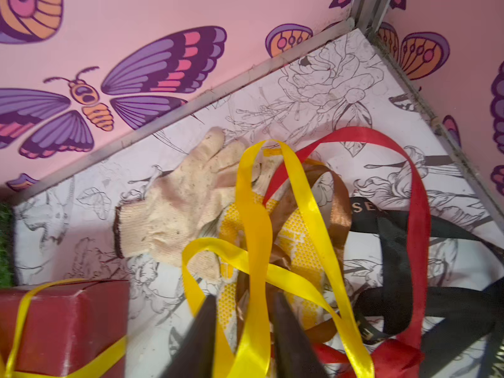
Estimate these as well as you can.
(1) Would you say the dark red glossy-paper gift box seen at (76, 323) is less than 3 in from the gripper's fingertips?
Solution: Nope
